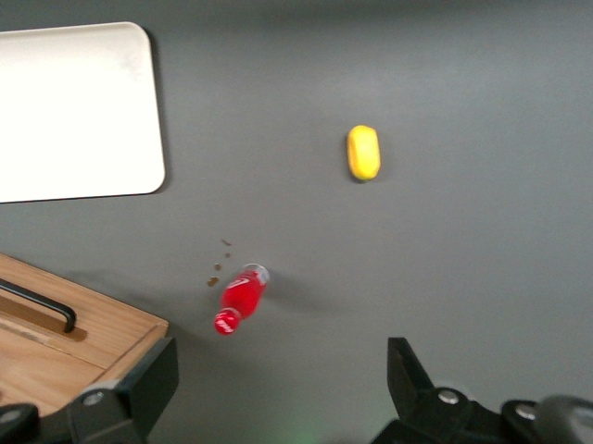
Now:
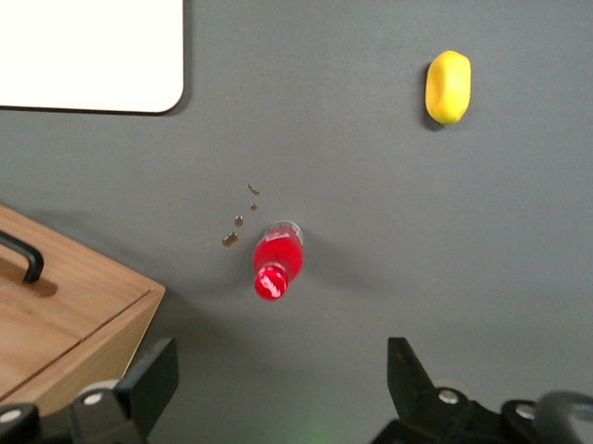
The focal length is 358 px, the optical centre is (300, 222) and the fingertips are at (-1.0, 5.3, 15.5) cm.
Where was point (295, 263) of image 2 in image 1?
[249, 303]
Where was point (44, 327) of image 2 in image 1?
[80, 364]
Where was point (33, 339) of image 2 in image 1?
[73, 372]
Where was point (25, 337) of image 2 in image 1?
[68, 371]
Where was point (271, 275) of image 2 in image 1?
[225, 318]
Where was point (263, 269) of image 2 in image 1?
[220, 313]
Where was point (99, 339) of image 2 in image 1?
[118, 369]
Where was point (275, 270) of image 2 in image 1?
[229, 313]
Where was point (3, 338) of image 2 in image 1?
[55, 374]
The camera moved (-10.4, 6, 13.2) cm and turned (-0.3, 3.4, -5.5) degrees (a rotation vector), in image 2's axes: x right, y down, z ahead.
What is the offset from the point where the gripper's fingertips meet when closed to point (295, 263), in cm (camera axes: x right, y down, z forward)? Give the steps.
Same point in image 1: (249, 303)
Lens distortion: small
Without the rotation = (249, 303) rotated by (0.3, -3.4, 5.5) degrees = (220, 296)
Disparity in x = 220 − 295 = -75 px
Pixels from centre = 220 − 300 = -80 px
Depth = (focal length × move right − pixels from centre × move ahead) ÷ disparity = (358 × (-10.4) − (-80) × 13.2) ÷ (-75) = (-3723.2 − (-1056)) ÷ (-75) = -2667.2 ÷ (-75) = 35.6 cm
Right of the camera = (x − centre x) × depth ÷ focal length = (295 − 300) × 35.6 ÷ 358 = -0.5 cm
Down from the camera = (y − centre y) × depth ÷ focal length = (263 − 222) × 35.6 ÷ 358 = 4.1 cm
From the fingertips = (right, down, depth) − fingertips = (-0.5, 4.1, 35.6) − (-1.0, 5.3, 15.5) = (0.5, -1.2, 20.1) cm
Between the fingers? no
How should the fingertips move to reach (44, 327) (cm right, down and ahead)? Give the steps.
Same point in image 1: (80, 364)
Lens distortion: small, but the point shifts too little to triangulate reliably
Depth by eye ≈ 30.5 cm
Right of the camera ≈ -22.1 cm
Down from the camera ≈ 9.1 cm
From the fingertips = (right, down, depth) − fingertips = (-22.1, 9.1, 30.5) − (-1.0, 5.3, 15.5) = (-21.1, 3.8, 15.0) cm
Between the fingers? no
